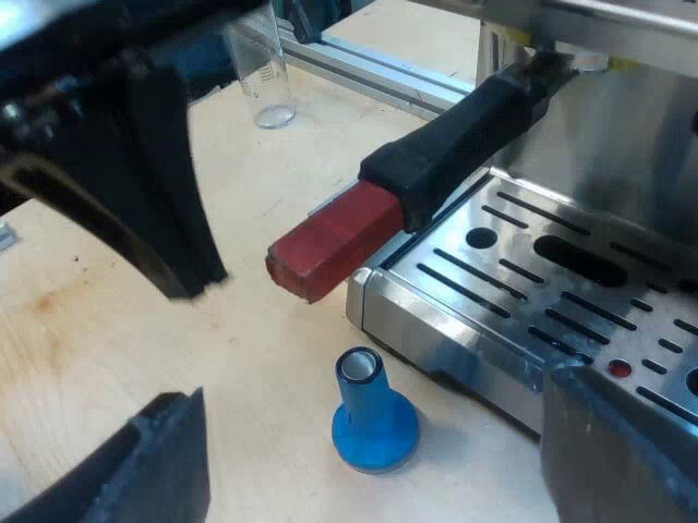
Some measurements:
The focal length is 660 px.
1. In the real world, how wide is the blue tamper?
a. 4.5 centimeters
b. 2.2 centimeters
a
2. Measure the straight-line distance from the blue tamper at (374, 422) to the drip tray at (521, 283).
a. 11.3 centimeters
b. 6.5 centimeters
a
